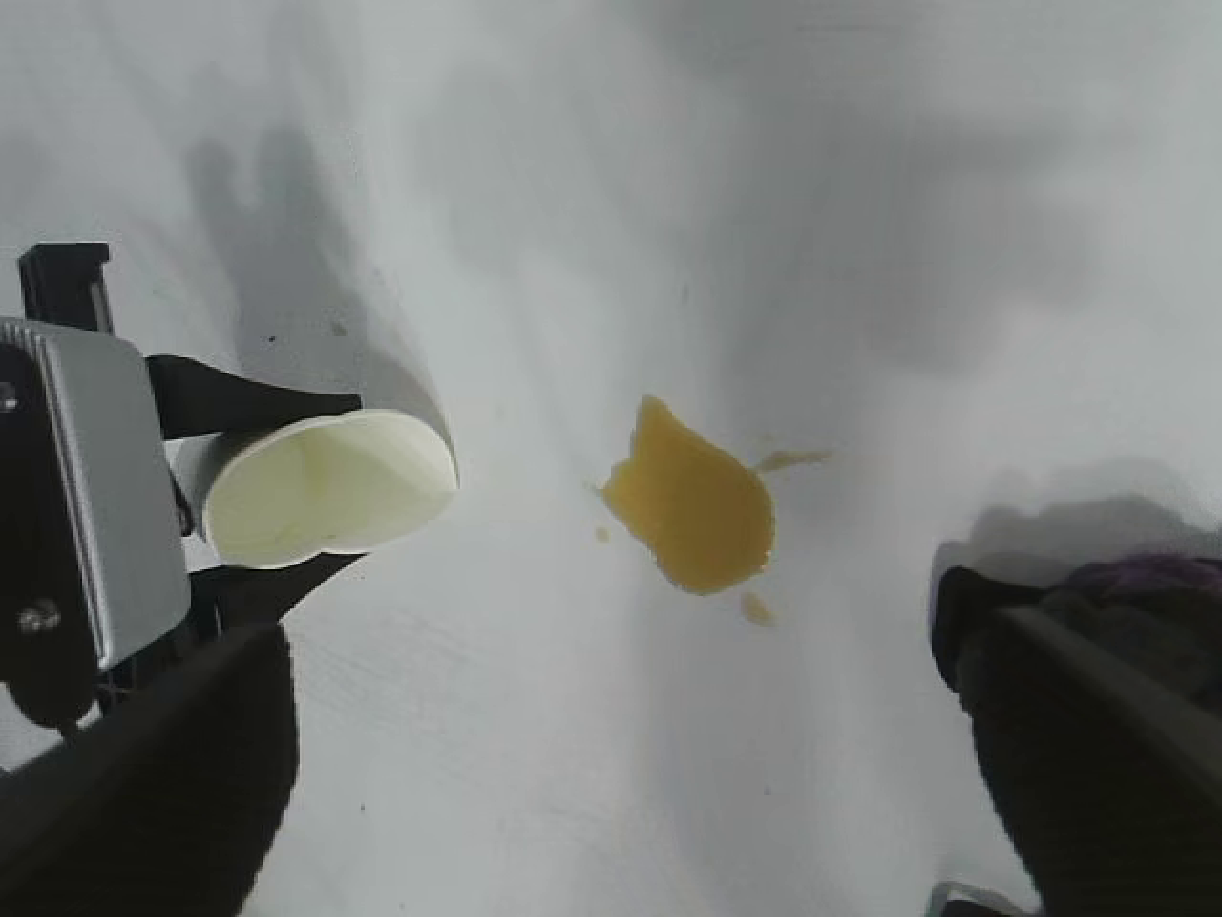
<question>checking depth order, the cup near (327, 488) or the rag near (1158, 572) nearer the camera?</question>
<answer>the rag</answer>
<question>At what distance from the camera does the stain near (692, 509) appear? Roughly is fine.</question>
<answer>11 inches</answer>
